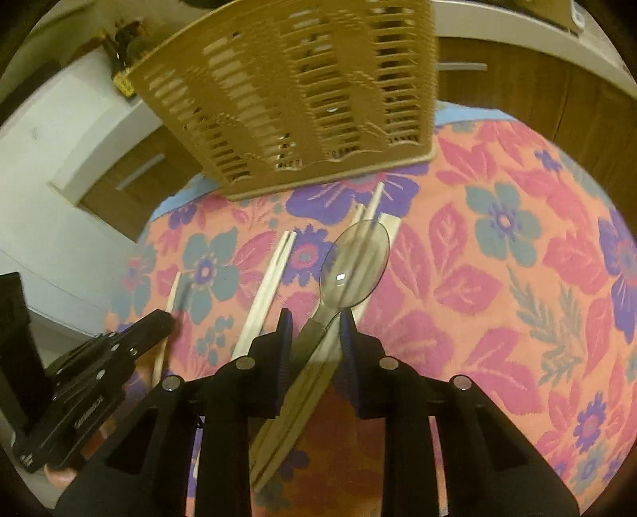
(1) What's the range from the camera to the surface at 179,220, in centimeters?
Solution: Somewhere near 21.9 cm.
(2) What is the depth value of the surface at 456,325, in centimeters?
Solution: The depth is 11.5 cm.
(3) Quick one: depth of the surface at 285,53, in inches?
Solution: Maybe 3.6 in.
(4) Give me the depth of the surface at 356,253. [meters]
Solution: Roughly 0.147 m from the viewpoint.
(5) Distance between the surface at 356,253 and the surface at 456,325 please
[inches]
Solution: Straight line: 2.9 in.
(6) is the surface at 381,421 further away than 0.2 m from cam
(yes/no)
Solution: no
